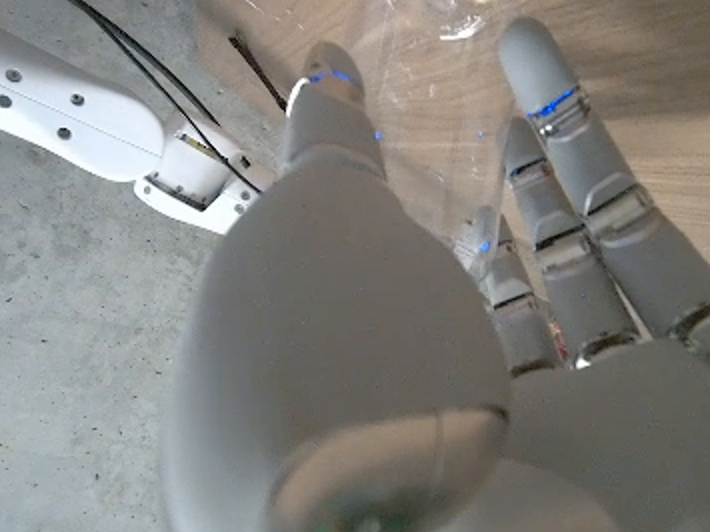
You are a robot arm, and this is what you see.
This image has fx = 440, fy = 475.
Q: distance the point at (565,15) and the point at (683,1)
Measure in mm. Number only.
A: 41
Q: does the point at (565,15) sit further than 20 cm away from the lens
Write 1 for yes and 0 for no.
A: 0
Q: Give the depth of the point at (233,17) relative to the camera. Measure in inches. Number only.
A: 16
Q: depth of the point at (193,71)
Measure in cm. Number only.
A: 84
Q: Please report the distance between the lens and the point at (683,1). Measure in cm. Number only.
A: 11
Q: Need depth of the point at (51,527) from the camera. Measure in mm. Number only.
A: 943
